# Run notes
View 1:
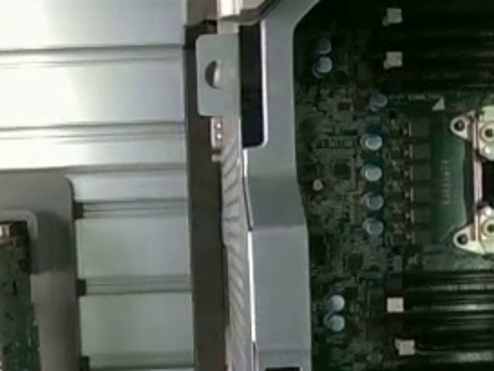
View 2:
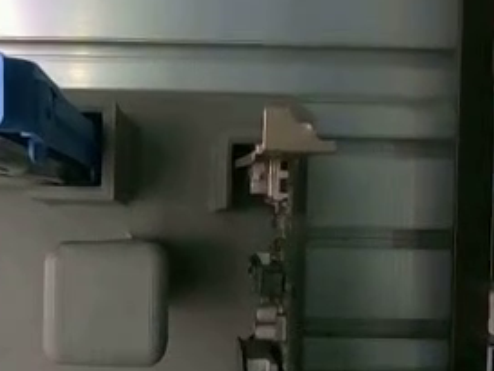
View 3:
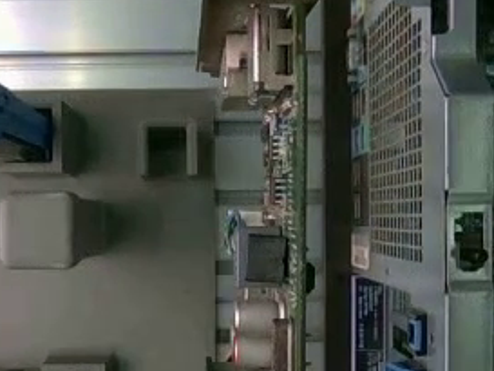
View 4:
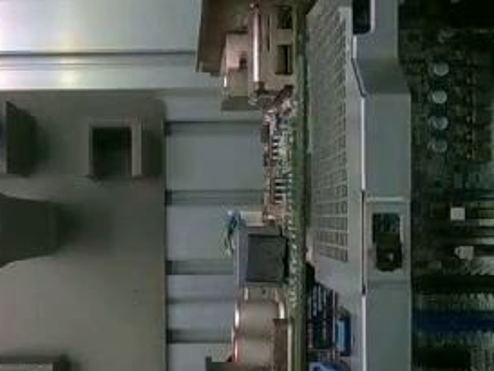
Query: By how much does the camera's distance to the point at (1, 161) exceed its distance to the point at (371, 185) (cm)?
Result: 11.6
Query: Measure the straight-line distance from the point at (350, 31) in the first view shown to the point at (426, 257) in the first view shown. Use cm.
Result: 11.7
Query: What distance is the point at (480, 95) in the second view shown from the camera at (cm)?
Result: 30.3
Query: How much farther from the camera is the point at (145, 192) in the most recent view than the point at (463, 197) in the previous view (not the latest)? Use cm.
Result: 15.7
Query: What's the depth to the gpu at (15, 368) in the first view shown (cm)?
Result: 28.7
